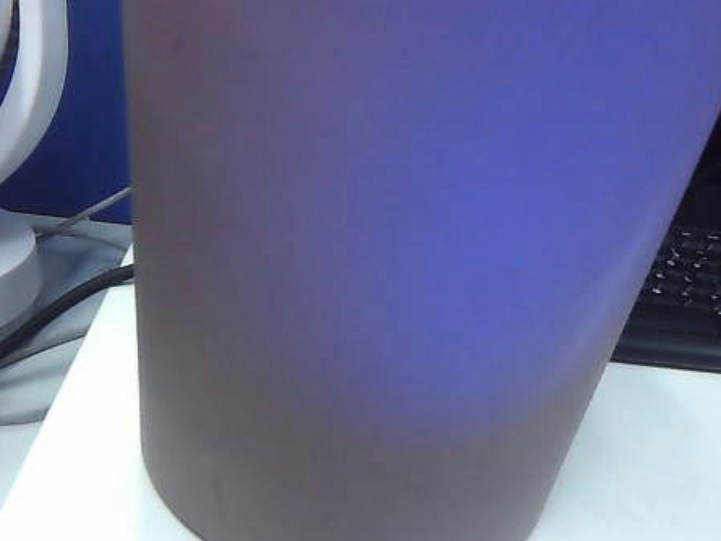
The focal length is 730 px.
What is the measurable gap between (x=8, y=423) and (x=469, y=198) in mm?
302

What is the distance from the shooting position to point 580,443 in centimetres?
33.8

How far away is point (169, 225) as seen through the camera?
0.677 feet

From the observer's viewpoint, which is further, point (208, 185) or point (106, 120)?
point (106, 120)

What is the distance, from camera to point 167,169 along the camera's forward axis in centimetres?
19.9

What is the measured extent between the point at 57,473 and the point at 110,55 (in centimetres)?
40.1

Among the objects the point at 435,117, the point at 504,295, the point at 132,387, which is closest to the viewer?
the point at 435,117

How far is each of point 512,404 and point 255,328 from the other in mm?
77

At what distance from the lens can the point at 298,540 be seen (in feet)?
0.741

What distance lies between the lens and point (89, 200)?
618 millimetres

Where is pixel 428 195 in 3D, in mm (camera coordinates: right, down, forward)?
(16, -17, 172)

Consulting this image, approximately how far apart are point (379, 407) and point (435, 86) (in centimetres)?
8.7

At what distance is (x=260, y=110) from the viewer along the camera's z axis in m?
0.173

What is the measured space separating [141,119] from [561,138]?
0.371 feet

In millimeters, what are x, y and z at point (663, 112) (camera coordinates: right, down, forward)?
(72, -38, 180)

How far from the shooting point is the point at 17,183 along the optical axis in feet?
1.989

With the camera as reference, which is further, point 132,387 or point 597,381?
point 132,387

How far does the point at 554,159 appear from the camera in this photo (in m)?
0.173

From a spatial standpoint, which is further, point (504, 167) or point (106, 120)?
point (106, 120)

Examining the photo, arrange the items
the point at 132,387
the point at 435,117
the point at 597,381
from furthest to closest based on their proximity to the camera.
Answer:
1. the point at 132,387
2. the point at 597,381
3. the point at 435,117

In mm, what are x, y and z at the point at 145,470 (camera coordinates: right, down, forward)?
(-81, 75, 273)

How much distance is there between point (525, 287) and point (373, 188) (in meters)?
0.049

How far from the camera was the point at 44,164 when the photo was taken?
60.2 centimetres
